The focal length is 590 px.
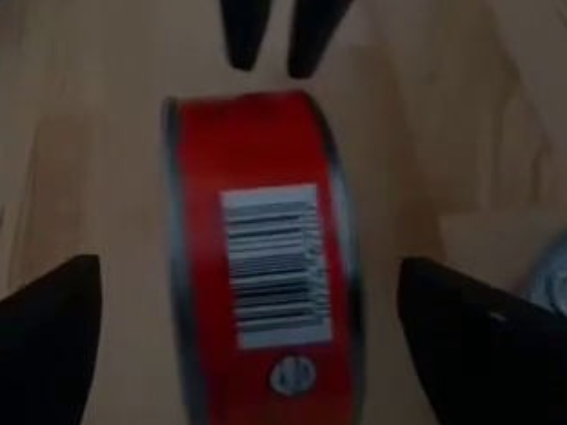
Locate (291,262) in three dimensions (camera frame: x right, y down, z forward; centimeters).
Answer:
(0.1, 0.9, 10.7)

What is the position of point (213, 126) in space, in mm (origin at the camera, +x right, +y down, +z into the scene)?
(-14, -17, 117)

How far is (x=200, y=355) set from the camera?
0.11 metres

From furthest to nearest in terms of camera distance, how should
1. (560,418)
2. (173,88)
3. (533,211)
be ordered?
1. (173,88)
2. (533,211)
3. (560,418)

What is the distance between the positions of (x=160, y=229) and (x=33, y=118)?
0.243ft

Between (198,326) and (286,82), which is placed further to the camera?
(286,82)

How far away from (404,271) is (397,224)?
0.306 ft

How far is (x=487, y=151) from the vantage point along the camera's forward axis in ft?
0.71

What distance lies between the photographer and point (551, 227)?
20.3 cm

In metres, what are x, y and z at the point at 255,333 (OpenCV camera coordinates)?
(-0.005, 0.022, 0.107)

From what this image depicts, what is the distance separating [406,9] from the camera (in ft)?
0.82

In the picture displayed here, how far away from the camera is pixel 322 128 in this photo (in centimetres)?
11.9

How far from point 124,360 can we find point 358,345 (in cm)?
9.1

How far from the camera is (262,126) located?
117 mm

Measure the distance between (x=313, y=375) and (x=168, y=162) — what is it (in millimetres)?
48

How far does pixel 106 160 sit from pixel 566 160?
16.2 centimetres

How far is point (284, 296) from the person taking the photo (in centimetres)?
10.7

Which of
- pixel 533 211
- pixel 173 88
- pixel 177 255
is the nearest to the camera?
pixel 177 255

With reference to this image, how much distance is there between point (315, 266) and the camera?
0.354 ft

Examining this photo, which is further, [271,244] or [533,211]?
[533,211]

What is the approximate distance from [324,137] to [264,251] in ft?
0.09

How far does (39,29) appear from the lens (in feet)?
0.80

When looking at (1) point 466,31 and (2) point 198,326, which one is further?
(1) point 466,31
